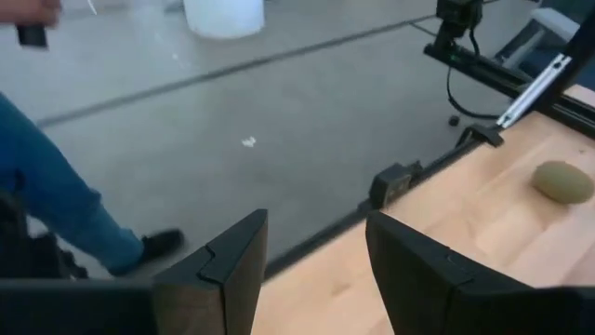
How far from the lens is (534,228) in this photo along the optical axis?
1.338 feet

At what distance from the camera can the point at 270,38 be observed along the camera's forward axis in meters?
2.67

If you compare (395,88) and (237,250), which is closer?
(237,250)

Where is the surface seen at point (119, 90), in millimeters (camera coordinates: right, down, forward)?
(-1185, -534, 2034)

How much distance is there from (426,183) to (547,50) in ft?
4.12

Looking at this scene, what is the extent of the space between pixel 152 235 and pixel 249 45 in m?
1.89

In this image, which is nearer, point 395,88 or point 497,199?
point 497,199

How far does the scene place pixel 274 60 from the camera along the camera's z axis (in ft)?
7.92

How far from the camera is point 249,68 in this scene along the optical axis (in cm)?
232.1

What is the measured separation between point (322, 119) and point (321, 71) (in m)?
0.61

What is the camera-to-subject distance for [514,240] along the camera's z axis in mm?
394

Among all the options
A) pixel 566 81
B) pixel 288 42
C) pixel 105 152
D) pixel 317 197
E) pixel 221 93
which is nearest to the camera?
pixel 566 81

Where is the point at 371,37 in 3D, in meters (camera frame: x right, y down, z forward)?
(0.713, -1.217, 2.778)

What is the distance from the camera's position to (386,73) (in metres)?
2.33

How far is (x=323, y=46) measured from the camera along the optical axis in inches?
102.82

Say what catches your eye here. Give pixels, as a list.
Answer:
- leg (56, 201)

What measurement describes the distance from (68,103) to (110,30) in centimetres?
111.8

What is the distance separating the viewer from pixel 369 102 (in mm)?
2055
